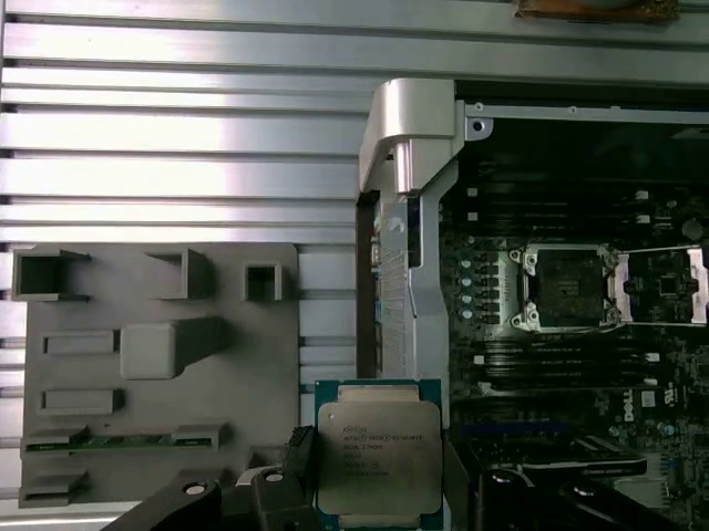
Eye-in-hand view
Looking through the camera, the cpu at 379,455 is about 5.9 inches away.
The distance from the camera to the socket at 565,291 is 14.6 inches.
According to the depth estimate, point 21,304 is 14.1 inches from the camera.
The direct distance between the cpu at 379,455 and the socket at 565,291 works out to 11.1 inches.
